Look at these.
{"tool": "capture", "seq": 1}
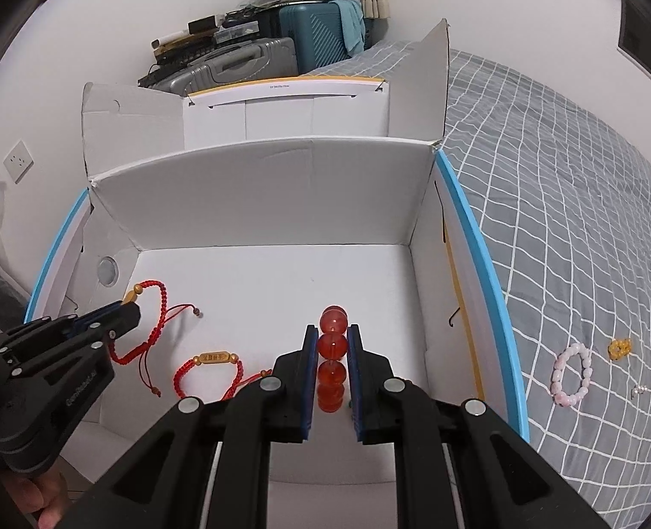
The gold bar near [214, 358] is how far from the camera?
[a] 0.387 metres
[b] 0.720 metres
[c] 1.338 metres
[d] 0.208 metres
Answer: d
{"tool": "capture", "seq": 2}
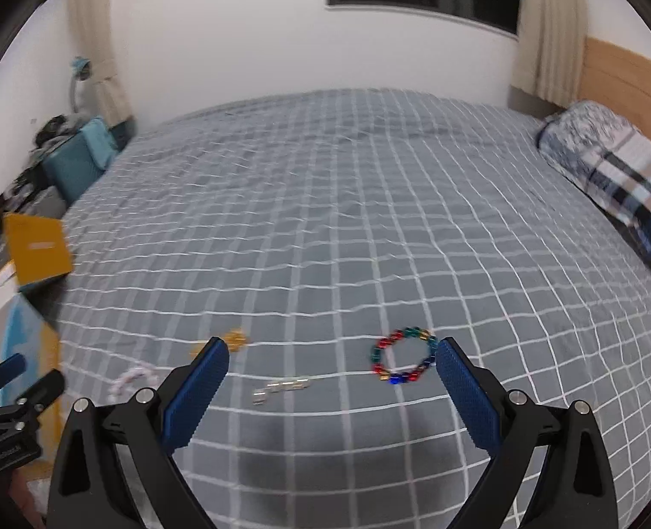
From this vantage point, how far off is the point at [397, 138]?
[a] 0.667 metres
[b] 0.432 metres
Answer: a
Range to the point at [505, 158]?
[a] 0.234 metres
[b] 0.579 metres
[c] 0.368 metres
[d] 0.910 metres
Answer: b
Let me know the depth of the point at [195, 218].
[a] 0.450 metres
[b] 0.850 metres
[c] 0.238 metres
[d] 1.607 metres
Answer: a
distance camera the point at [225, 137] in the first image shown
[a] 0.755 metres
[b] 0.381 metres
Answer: b
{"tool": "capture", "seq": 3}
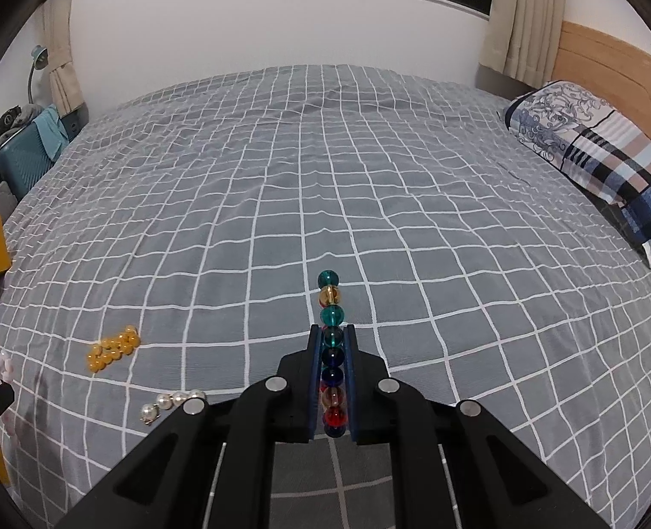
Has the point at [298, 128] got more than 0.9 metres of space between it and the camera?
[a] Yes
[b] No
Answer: b
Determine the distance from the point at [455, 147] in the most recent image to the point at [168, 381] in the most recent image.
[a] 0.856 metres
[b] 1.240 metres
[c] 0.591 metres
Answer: c
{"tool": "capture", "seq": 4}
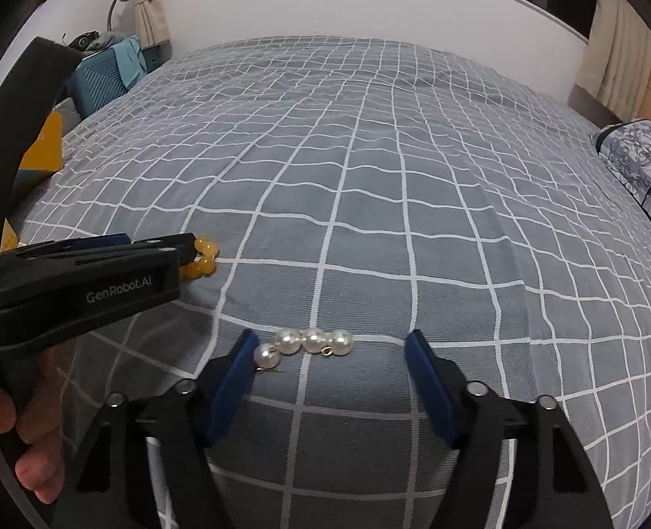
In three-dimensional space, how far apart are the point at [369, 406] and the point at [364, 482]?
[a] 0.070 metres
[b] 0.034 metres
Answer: b
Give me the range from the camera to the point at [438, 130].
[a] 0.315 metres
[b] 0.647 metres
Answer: a
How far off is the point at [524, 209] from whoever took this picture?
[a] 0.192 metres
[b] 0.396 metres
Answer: a
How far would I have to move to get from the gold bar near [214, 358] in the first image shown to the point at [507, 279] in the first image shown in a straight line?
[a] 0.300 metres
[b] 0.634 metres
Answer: a
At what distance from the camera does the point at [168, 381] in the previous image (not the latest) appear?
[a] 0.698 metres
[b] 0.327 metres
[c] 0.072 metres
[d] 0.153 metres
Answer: d
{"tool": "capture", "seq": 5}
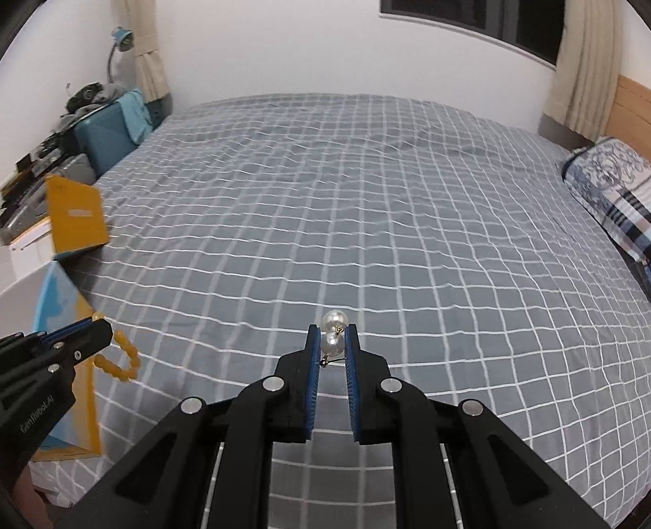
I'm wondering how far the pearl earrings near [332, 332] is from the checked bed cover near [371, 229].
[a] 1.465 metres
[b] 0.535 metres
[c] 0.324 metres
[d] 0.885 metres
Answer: c
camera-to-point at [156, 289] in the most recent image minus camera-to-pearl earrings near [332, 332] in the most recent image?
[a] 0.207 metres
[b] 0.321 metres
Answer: a
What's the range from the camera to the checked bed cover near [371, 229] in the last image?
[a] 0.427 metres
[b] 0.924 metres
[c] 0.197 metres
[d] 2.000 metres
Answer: a
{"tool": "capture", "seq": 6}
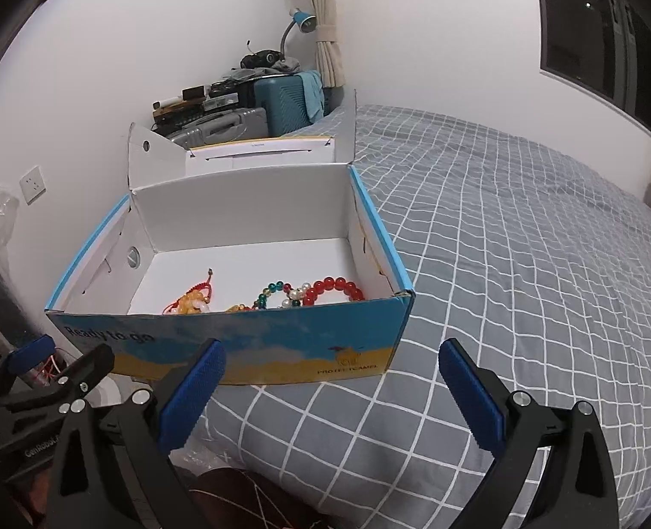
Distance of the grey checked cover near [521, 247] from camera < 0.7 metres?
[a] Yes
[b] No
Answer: a
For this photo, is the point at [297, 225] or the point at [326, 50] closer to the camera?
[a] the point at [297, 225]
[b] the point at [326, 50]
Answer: a
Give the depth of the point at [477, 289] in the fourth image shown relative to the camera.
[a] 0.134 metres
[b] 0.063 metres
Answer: a
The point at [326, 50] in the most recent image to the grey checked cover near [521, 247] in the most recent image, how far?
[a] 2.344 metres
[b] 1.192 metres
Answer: b
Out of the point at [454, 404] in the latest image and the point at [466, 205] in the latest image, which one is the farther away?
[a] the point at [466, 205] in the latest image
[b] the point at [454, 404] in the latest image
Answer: a
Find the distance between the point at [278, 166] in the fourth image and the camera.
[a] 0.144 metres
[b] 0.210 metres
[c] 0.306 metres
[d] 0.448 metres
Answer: b
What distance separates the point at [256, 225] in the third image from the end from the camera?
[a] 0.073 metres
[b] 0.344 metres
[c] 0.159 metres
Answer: c
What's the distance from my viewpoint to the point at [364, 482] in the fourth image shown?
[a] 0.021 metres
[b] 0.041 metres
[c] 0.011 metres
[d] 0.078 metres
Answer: d
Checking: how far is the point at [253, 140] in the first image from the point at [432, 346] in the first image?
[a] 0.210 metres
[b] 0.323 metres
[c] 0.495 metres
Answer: a
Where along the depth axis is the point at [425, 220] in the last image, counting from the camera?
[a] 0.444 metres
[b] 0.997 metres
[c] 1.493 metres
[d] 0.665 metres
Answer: a
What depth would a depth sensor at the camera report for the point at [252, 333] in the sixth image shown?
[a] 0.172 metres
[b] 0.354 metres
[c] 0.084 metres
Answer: a
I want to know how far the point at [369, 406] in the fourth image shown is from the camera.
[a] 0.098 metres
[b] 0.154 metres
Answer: a
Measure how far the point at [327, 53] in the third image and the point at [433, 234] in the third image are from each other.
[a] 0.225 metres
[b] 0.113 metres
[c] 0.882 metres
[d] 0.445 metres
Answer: c
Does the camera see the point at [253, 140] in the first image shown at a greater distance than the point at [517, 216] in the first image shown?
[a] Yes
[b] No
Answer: b
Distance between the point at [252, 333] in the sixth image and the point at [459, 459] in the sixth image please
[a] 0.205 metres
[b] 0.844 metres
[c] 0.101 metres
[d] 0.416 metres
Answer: a
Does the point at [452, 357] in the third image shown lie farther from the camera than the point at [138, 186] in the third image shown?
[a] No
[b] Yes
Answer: a
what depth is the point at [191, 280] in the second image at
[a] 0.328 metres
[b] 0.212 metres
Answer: a
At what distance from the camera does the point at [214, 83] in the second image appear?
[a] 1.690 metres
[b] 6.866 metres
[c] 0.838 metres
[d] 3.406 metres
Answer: c
